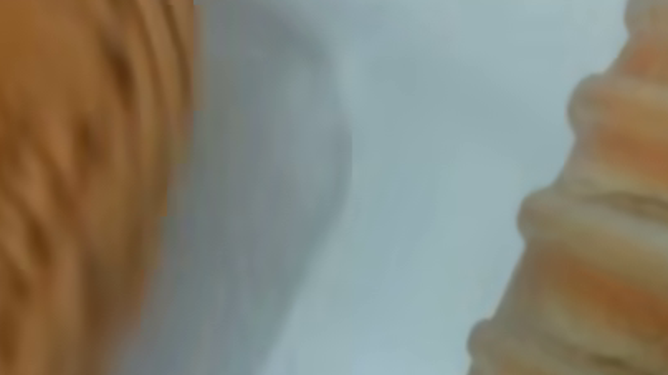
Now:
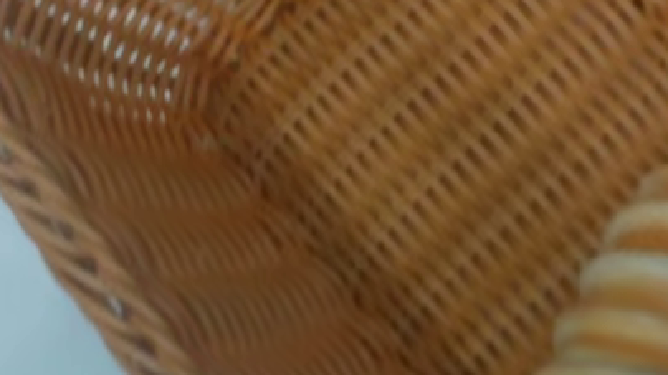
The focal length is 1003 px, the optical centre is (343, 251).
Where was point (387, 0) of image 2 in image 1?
out of view
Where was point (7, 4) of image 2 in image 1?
out of view
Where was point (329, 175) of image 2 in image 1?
out of view
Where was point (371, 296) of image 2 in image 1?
out of view
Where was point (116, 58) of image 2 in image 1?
out of view
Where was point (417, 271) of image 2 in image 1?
out of view
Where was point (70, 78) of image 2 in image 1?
out of view
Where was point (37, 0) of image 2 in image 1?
out of view
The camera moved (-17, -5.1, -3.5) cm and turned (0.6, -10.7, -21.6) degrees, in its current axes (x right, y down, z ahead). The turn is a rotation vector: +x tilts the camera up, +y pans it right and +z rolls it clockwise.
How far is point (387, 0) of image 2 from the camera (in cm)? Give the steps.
Match in image 1: out of view, so can't triangulate
Depth by eye ≈ 32.1 cm
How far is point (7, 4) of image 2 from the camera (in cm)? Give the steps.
Match in image 1: out of view, so can't triangulate
Depth by eye ≈ 28.2 cm
